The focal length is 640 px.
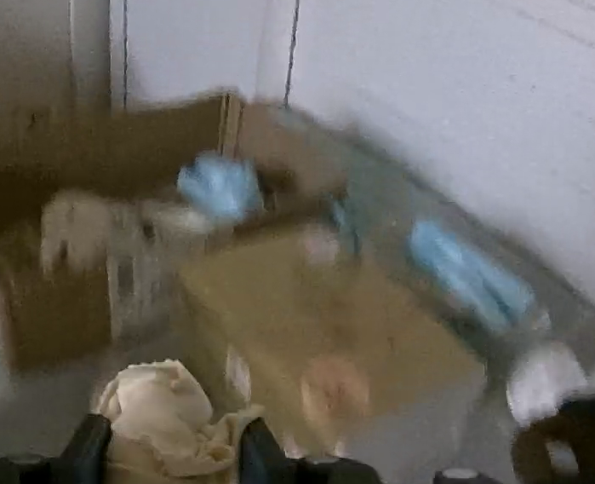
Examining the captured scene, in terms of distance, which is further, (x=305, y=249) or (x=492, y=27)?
(x=492, y=27)

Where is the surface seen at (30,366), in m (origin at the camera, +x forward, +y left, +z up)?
(0.296, 0.134, -0.063)

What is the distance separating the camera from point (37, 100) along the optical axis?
0.986m

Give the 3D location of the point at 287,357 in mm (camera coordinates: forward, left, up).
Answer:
(262, 4, -48)

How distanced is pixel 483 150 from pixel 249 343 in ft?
0.983

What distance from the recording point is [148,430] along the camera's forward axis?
11.9cm

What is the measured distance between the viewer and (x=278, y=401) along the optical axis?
0.255 meters

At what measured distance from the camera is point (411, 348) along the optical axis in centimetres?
27.8

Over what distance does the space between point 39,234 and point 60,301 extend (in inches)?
4.60

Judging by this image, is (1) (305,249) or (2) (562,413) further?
(1) (305,249)

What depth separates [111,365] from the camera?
0.318m

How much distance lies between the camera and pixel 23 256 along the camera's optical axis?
0.360m

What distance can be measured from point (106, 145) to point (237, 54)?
14.87 inches

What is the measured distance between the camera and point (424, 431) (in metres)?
0.268

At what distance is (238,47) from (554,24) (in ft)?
1.400

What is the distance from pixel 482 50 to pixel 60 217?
0.330m

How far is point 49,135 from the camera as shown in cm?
37.6

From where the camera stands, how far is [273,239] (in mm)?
328

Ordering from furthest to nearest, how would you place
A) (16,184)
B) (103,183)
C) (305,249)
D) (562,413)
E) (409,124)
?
1. (409,124)
2. (103,183)
3. (16,184)
4. (305,249)
5. (562,413)

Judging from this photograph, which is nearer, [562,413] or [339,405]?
[562,413]

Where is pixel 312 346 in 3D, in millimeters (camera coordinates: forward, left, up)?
(269, -7, -44)

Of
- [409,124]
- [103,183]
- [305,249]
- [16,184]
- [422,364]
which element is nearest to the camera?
[422,364]

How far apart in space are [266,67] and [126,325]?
400 millimetres
